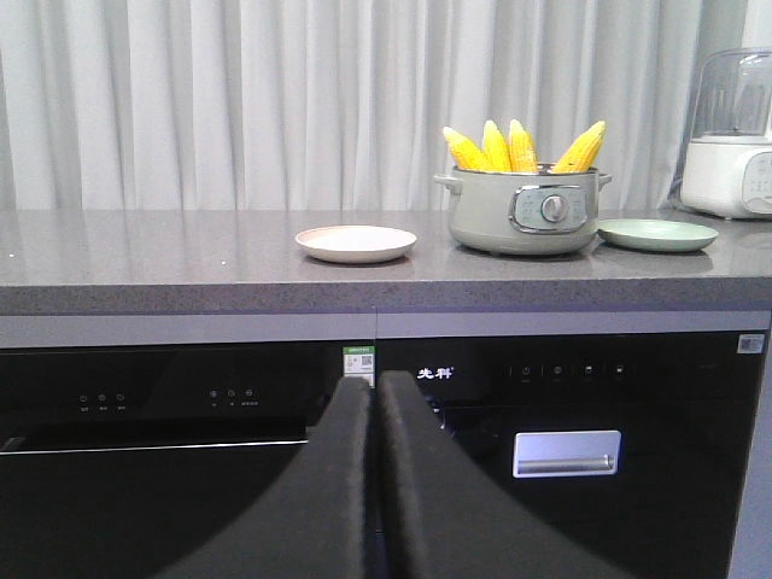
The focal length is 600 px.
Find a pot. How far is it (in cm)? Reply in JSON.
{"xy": [524, 214], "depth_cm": 89.4}
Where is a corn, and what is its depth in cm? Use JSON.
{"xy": [577, 159], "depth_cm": 98.2}
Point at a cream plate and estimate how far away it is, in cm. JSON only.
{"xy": [623, 232], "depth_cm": 108.9}
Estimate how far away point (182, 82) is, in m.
1.348
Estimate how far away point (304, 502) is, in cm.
7.4
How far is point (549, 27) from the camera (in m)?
1.366
